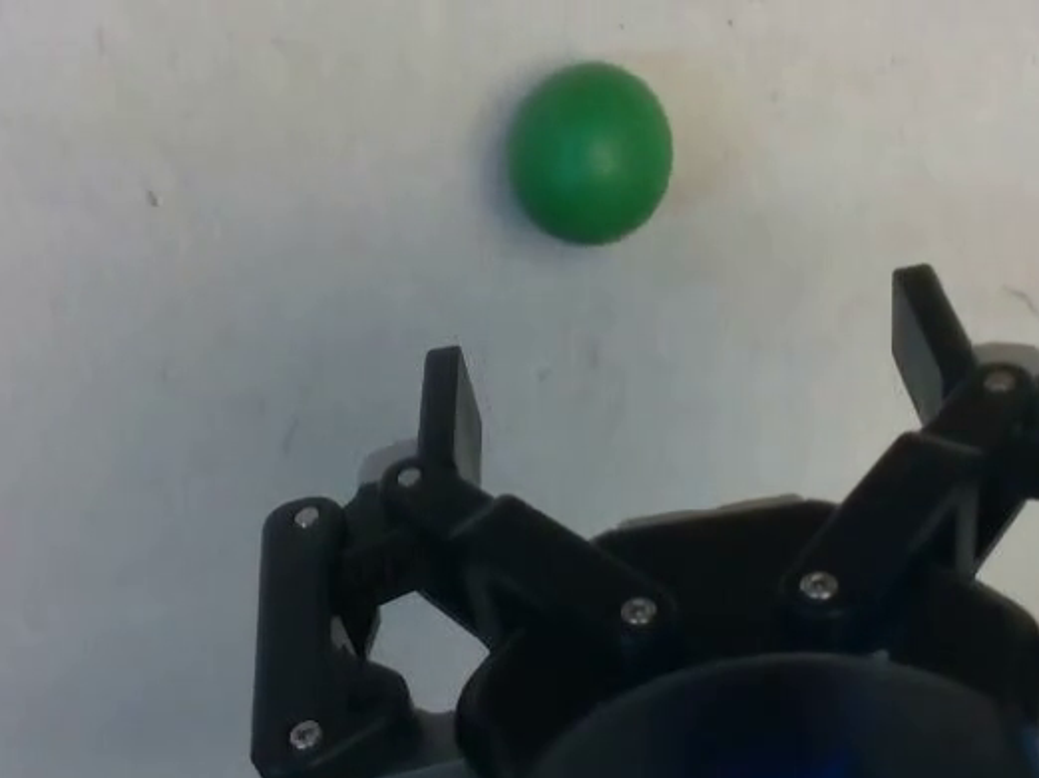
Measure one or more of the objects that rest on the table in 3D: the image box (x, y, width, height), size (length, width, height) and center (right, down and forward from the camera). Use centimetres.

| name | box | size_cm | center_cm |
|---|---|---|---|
| green ball | [508, 62, 165, 183] | [4.0, 3.8, 4.0] | [1.7, -6.4, 31.9] |

